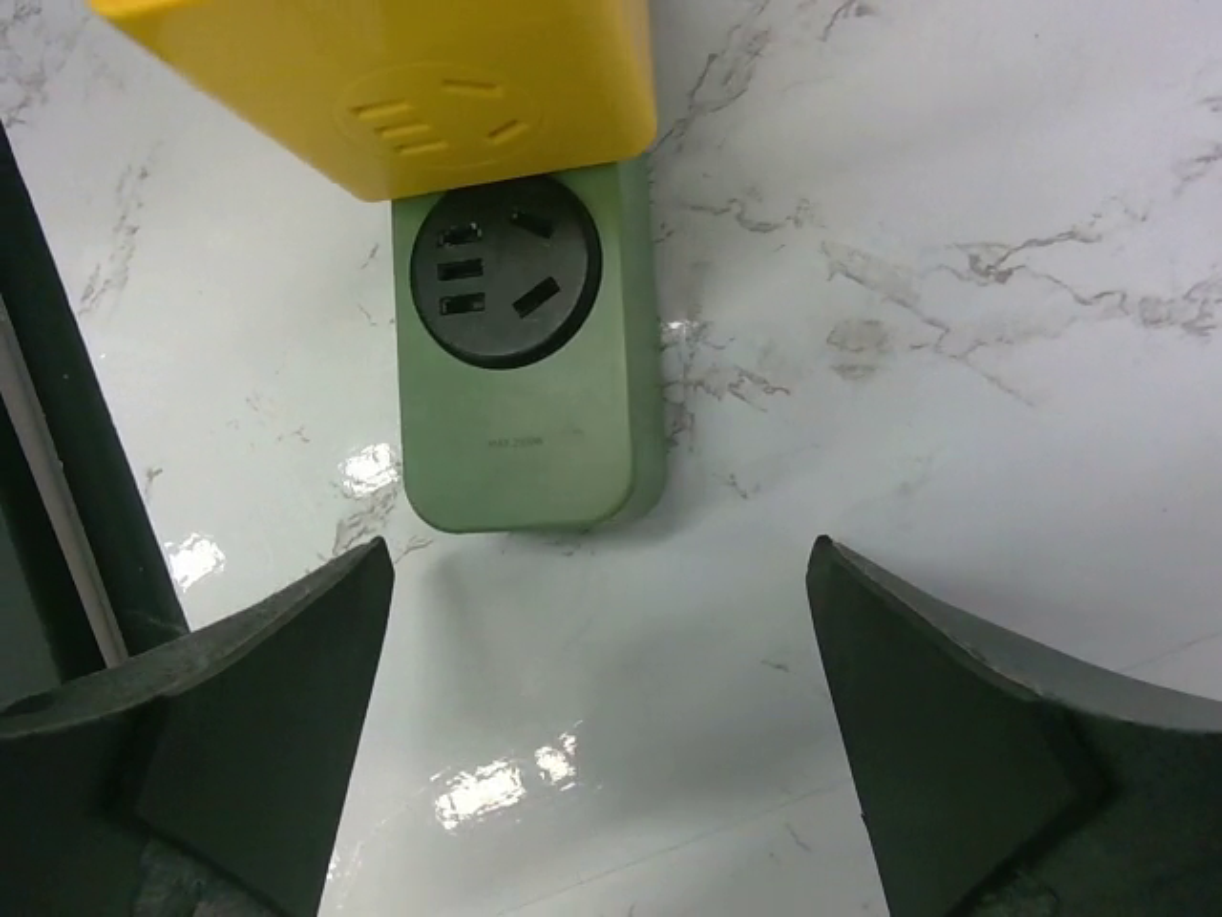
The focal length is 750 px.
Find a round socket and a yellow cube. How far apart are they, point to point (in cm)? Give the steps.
Round socket: pixel (506, 253), depth ~ 13.1 cm
Yellow cube: pixel (401, 96), depth ~ 10.2 cm
Difference in the image plane ~ 1.7 cm
Depth difference = 13.1 - 10.2 = 2.9 cm
Total distance = sqrt(difference in the image plane**2 + depth difference**2) = sqrt(1.7**2 + 2.9**2) = 3.4 cm
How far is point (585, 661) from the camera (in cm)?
16.2
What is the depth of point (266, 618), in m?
0.105
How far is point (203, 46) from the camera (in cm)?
8.8
